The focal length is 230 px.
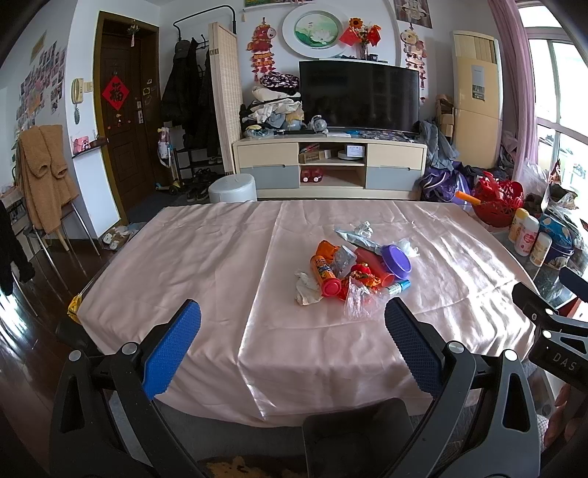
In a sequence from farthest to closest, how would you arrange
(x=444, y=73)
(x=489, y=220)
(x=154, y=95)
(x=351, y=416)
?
1. (x=154, y=95)
2. (x=444, y=73)
3. (x=489, y=220)
4. (x=351, y=416)

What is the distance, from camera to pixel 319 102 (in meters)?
1.637

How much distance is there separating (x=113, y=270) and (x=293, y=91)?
1.778 m

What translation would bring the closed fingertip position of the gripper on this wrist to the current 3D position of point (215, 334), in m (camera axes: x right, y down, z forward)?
(-0.113, 0.105, 0.159)

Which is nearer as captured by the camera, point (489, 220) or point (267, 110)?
point (489, 220)

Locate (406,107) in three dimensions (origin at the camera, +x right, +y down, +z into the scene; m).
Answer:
(0.987, -1.142, 1.592)

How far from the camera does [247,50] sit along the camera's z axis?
151.7 cm

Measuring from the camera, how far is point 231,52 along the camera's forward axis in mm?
1302

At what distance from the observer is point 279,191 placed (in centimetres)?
169.8

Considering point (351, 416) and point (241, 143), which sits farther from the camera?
point (241, 143)

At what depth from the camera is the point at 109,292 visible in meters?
0.347

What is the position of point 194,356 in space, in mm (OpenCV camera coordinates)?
(-140, 167, 261)

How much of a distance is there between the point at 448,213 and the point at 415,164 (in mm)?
1092

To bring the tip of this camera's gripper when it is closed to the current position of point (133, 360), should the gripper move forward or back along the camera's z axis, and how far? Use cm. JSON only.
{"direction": "back", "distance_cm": 7.5}

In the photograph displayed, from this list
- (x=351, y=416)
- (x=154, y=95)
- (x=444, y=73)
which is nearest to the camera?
(x=351, y=416)

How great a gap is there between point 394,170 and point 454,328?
148.9cm

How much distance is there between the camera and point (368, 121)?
169.3 cm

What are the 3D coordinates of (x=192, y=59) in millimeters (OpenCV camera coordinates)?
(-950, -1628, 1445)

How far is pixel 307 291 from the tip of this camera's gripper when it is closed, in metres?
0.229

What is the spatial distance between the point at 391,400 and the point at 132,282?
1.828 ft

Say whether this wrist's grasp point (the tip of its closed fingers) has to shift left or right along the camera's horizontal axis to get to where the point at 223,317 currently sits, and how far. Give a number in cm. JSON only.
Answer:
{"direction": "left", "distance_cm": 10.8}

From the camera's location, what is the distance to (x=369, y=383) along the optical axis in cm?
26.3

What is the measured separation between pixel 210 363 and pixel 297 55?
2193 mm

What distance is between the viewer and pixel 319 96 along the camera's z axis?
1.614 m

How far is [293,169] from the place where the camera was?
5.285ft

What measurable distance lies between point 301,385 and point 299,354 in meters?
0.058

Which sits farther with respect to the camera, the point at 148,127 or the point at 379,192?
the point at 148,127
